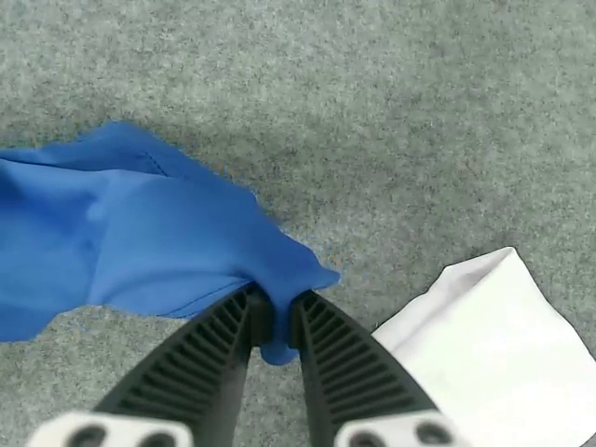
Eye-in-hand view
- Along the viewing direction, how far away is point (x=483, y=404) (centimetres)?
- Looks like 27.5 cm.
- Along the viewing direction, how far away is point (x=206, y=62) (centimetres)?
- Looks like 27.6 cm.
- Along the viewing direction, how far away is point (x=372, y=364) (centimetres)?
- Looks like 9.6 cm.
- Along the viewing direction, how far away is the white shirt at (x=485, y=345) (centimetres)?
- Looks like 27.6 cm.
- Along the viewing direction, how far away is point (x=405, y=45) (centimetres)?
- Looks like 29.6 cm.
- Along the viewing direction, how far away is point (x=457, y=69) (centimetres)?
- Looks like 30.1 cm.
